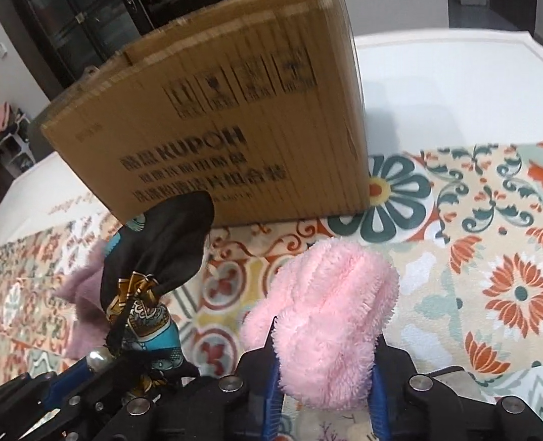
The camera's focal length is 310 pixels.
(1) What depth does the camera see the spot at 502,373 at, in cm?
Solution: ~12.4 centimetres
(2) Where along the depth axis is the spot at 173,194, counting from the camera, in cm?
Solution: ~23.2 centimetres
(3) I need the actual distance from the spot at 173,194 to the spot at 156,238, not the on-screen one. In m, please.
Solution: ~0.071 metres
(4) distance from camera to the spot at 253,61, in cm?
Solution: ~13.6 centimetres
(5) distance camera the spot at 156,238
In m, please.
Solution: ~0.168 metres
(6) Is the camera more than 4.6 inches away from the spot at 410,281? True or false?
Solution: true
